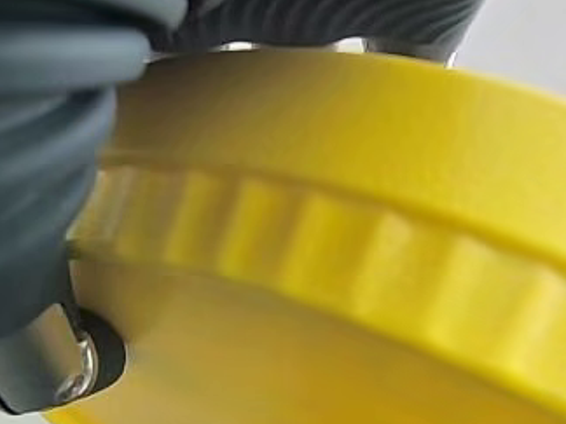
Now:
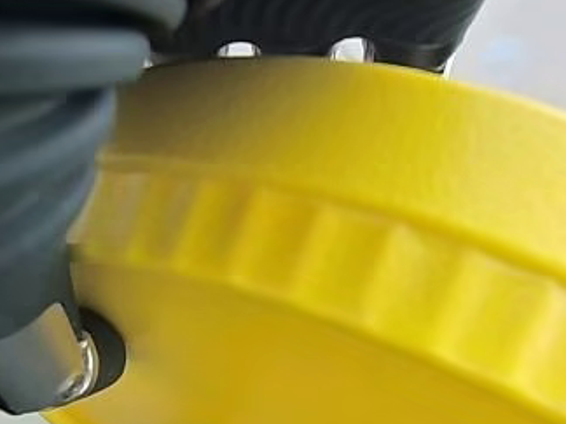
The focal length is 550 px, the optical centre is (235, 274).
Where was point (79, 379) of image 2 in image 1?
on the gripper
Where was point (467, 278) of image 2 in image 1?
moved
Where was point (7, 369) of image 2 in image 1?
on the gripper
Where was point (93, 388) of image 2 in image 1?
on the gripper
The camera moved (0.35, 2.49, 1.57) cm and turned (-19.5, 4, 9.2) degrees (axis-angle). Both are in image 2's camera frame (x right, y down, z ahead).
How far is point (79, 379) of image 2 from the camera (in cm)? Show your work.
Same point in image 1: it moves with the camera, so can't triangulate
Depth by eye ≈ 10.2 cm
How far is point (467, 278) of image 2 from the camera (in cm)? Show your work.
Same point in image 1: it moved, so can't triangulate
Depth by eye ≈ 6.1 cm
